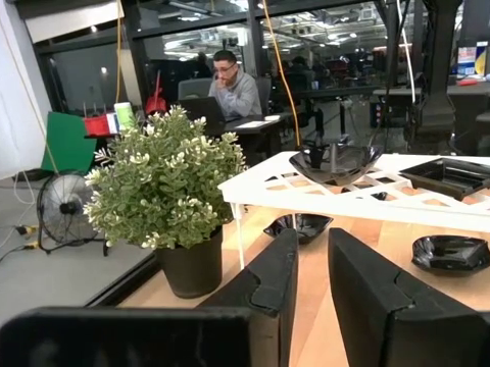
- Relative to the potted plant at [156, 207], is the camera's pointing error a leftward one?
- No
- If the potted plant at [156, 207] slid straight toward the gripper, which way would it move across this image, right or left?
- Right
- To set a cup down right next to the glossy black plate at [447, 255], which side of the image should it go on, left or right?
- Right
